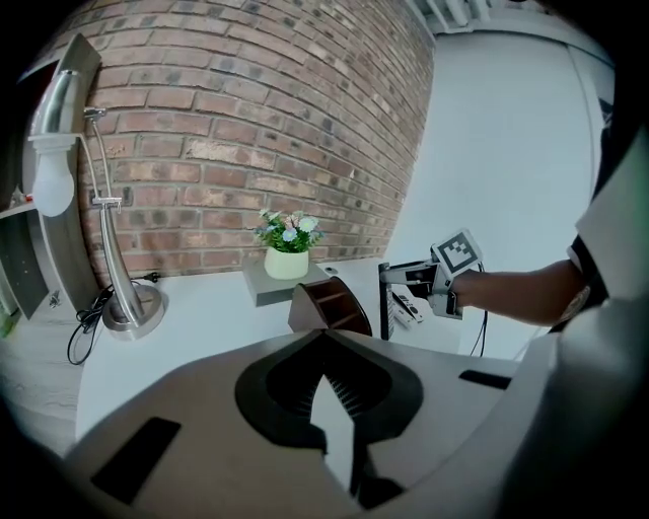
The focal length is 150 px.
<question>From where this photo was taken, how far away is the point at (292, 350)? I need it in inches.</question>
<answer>2.7 in</answer>
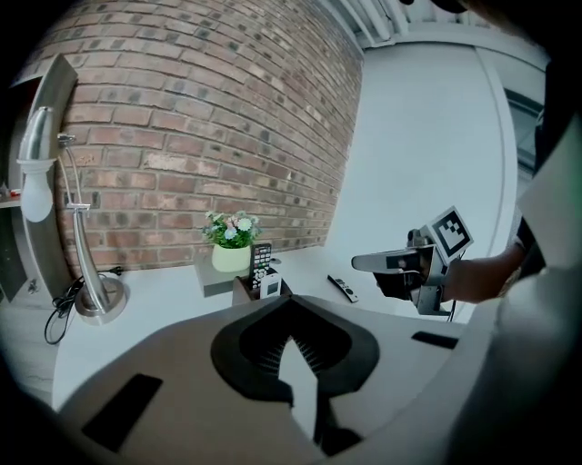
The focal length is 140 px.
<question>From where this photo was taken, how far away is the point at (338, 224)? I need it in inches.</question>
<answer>39.9 in</answer>
